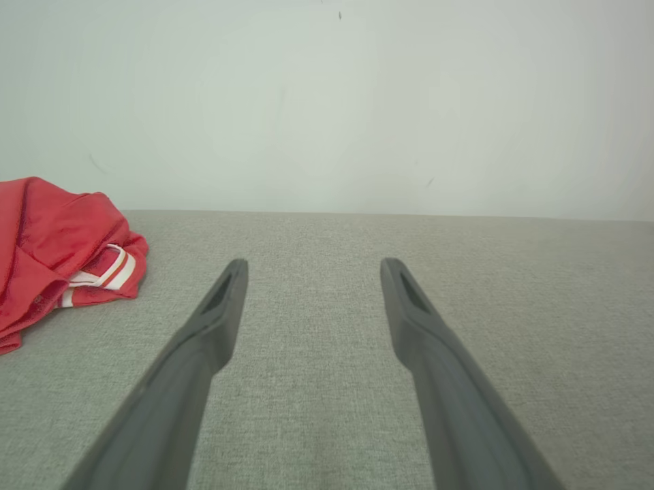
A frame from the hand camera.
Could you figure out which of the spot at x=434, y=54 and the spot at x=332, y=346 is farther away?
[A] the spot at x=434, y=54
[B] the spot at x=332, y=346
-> A
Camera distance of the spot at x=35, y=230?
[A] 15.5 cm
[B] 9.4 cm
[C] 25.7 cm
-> C
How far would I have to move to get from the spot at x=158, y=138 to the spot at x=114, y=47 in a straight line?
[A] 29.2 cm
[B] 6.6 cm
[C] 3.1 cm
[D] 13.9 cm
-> D
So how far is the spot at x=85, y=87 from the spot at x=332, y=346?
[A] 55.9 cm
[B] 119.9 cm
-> A
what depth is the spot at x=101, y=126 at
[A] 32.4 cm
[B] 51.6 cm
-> B
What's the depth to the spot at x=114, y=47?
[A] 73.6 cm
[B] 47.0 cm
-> B
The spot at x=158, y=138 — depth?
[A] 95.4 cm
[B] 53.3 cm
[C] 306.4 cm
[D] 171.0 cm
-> B
